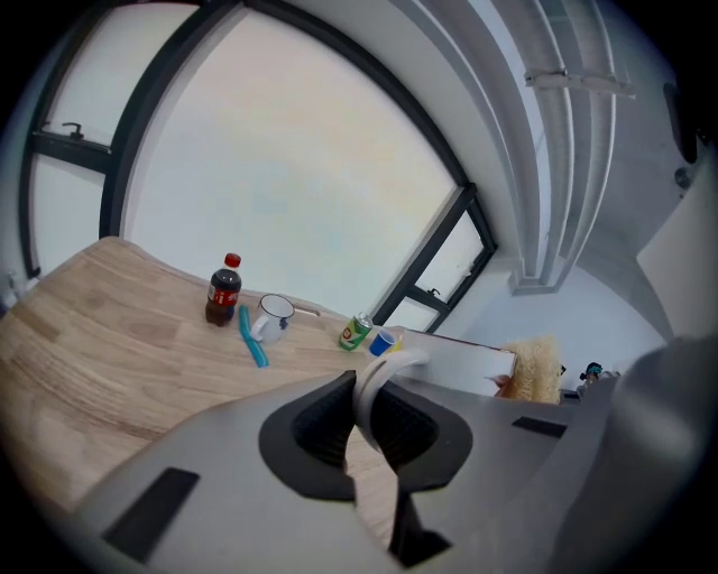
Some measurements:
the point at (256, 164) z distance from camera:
54.1 centimetres
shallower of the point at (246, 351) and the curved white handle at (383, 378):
the curved white handle at (383, 378)
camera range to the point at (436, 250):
114.7 centimetres
